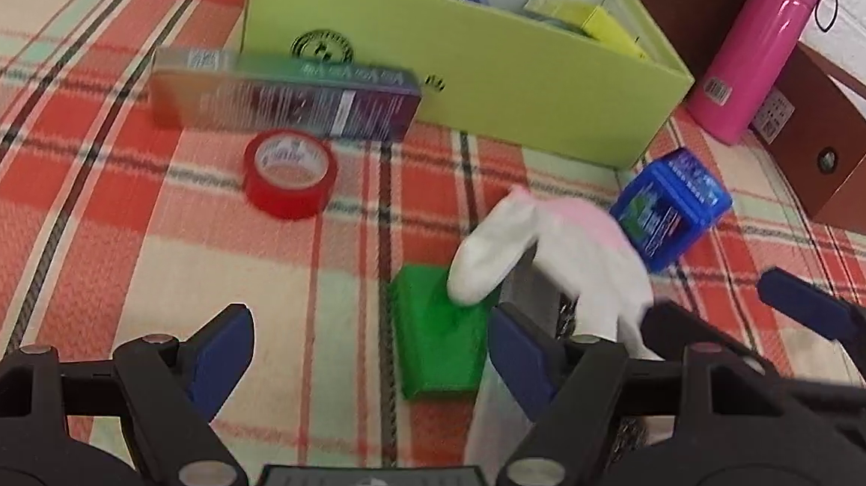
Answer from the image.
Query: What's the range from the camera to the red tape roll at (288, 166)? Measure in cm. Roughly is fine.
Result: Roughly 27 centimeters.
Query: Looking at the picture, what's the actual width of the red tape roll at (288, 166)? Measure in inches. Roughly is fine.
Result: Roughly 2 inches.
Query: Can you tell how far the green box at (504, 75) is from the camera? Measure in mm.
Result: Roughly 317 millimeters.
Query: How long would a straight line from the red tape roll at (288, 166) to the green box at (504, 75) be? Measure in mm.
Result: Roughly 139 millimeters.
